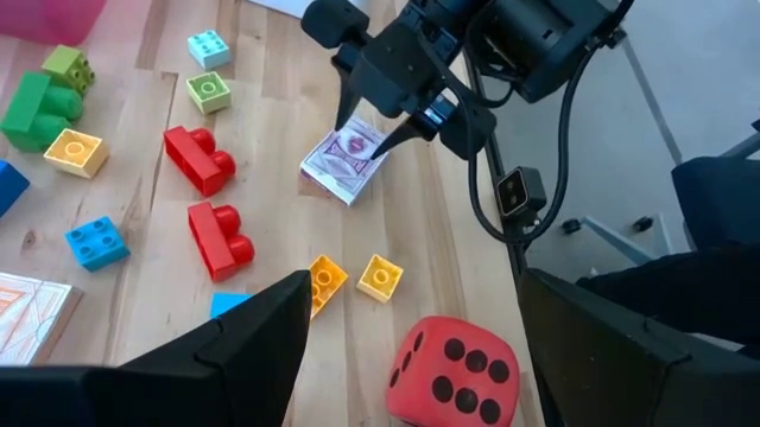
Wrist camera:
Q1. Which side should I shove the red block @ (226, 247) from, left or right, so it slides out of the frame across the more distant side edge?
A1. left

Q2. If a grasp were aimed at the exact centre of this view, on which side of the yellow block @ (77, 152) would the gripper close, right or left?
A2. right

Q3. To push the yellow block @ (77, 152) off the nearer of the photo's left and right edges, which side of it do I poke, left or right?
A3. right

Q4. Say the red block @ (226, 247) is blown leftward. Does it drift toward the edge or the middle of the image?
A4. the edge

